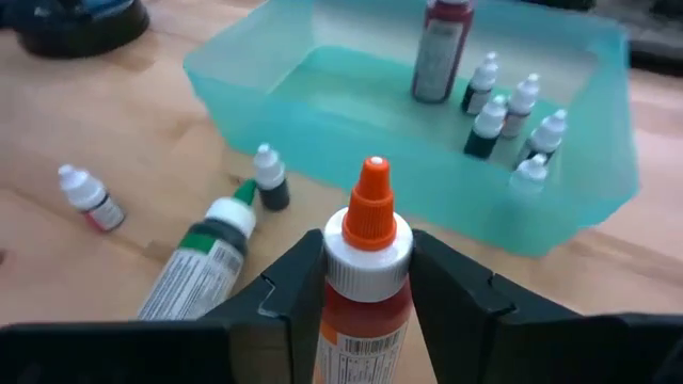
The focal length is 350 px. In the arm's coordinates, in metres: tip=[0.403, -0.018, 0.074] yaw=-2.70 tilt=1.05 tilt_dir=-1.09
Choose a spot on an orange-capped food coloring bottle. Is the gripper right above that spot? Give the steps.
Orange-capped food coloring bottle: at (366, 234)
Spot straight below the gripper: (375, 250)
Error right in the image ≈ -0.002 m
Error up in the image ≈ -0.005 m (as if seen from straight overhead; perspective puts the point's pixel above the landing spot)
Image right, in the arm's axes = (cos(yaw), sin(yaw)) = (cos(-2.70), sin(-2.70)) = (-0.904, -0.427)
Image up, in the arm's axes = (-sin(yaw), cos(yaw)) = (0.427, -0.904)
Move = error right * image right + error up * image up = -0.002 * (-0.904, -0.427) + (-0.005) * (0.427, -0.904) = (0.000, 0.005) m
Target = tip + move = (0.403, -0.018) + (0.000, 0.005) = (0.403, -0.013) m
Length of the move = sqrt(0.000^2 + 0.005^2) = 0.005 m
Lined up (within 0.02 m)? 0.005 < 0.02, so yes
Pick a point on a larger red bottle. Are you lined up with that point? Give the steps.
Larger red bottle: at (430, 94)
Spot straight below the gripper: (375, 250)
Error right in the image ≈ 0.057 m
Error up in the image ≈ 0.192 m
Image right, in the arm's axes = (cos(yaw), sin(yaw)) = (cos(-2.70), sin(-2.70)) = (-0.904, -0.427)
Image up, in the arm's axes = (-sin(yaw), cos(yaw)) = (0.427, -0.904)
Move = error right * image right + error up * image up = 0.057 * (-0.904, -0.427) + 0.192 * (0.427, -0.904) = (0.030, -0.198) m
Target = tip + move = (0.403, -0.018) + (0.030, -0.198) = (0.433, -0.216) m
Length of the move = sqrt(0.030^2 + (-0.198)^2) = 0.200 m
Lined up (within 0.02 m)? 0.200 >= 0.02, so no
